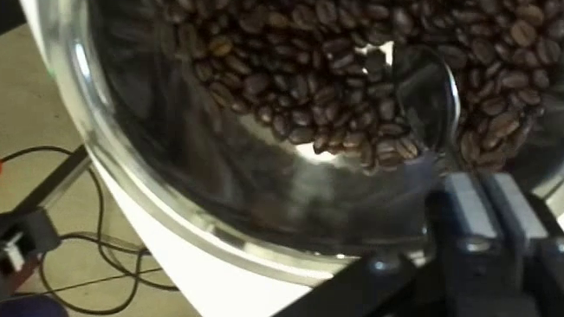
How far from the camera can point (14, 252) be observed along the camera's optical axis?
0.316m

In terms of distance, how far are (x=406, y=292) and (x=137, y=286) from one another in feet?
4.857

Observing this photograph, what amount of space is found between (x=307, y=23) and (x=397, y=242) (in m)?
0.095

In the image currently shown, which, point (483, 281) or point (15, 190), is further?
point (15, 190)

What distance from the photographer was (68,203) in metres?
1.444

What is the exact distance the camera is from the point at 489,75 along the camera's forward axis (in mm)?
238

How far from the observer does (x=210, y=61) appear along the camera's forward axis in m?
0.263

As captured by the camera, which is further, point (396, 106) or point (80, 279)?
point (80, 279)

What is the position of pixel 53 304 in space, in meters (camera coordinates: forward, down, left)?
(1.551, 0.336, 0.519)

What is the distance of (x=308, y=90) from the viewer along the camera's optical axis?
0.875 ft

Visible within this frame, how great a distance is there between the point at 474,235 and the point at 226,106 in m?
0.159

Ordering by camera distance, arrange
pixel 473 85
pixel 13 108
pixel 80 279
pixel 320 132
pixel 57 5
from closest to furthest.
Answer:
pixel 57 5, pixel 473 85, pixel 320 132, pixel 13 108, pixel 80 279

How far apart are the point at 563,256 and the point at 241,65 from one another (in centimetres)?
17.2

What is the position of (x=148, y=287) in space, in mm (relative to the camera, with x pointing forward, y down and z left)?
(1524, 298, 302)

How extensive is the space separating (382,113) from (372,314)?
0.167 meters

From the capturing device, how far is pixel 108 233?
4.817 feet

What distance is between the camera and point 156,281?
4.958ft

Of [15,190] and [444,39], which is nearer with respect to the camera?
[444,39]

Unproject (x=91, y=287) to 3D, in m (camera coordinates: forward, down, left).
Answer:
(1.550, 0.300, 0.436)

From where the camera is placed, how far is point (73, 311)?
1.592 meters

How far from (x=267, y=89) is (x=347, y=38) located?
4.0cm

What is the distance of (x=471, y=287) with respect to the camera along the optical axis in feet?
0.353

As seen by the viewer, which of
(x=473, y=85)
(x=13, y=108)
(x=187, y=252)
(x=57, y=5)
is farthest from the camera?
(x=13, y=108)
